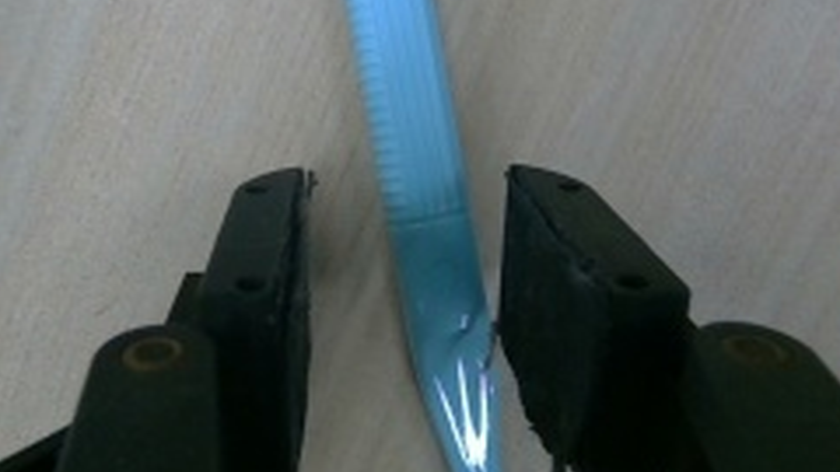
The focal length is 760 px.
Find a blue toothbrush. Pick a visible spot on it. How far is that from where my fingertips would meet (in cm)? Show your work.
Where the fingertips would meet: at (411, 225), depth ≈ 11.4 cm
Blue toothbrush: at (446, 302), depth ≈ 11.6 cm
Ahead = object depth − fingertip depth = 11.6 − 11.4 = 0.2 cm
Right of the fingertips ≈ 0.6 cm
Down from the fingertips ≈ 1.2 cm
Distance = √(ahead² + right² + down²) = √(0.2² + 0.6² + 1.2²) = 1.4 cm
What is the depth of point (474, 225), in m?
0.118
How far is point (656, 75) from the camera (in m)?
0.116
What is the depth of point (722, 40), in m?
0.115
